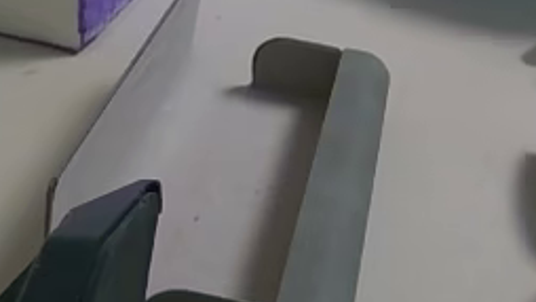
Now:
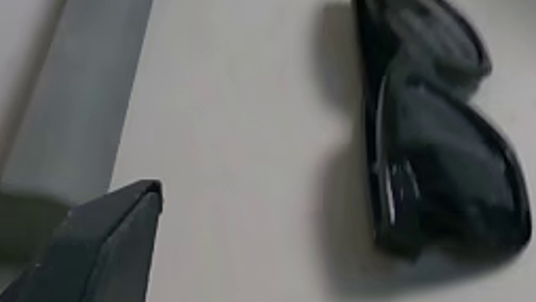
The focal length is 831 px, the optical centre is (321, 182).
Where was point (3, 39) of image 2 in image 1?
[249, 169]
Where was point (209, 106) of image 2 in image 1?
[428, 247]
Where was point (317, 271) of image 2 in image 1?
out of view
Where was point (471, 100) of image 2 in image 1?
out of view
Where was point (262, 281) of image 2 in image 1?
out of view
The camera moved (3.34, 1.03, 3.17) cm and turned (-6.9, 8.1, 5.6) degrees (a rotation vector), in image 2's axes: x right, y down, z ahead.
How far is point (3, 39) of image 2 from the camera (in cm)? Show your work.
Same point in image 1: (249, 169)
Lens distortion: small
With the camera's turn undone = (249, 169) rotated by (6.9, -8.1, -5.6) degrees = (121, 80)
Shift in x = 121 − 3 = 118 px
Pixels from centre = 121 − 321 = -200 px
Depth = (focal length × move right − pixels from centre × move ahead) ÷ shift = (831 × 3.34 − (-200) × 3.17) ÷ 118 = (2775.54 − (-634)) ÷ 118 = 3409.54 ÷ 118 = 28.9 cm
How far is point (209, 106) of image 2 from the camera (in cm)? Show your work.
Same point in image 1: (428, 247)
Lens distortion: small
With the camera's turn undone = (428, 247) rotated by (6.9, -8.1, -5.6) degrees = (311, 142)
Shift in x = 311 − 209 = 102 px
Pixels from centre = 311 − 321 = -10 px
Depth = (focal length × move right − pixels from centre × move ahead) ÷ shift = (831 × 3.34 − (-10) × 3.17) ÷ 102 = (2775.54 − (-31.7)) ÷ 102 = 2807.24 ÷ 102 = 27.5 cm
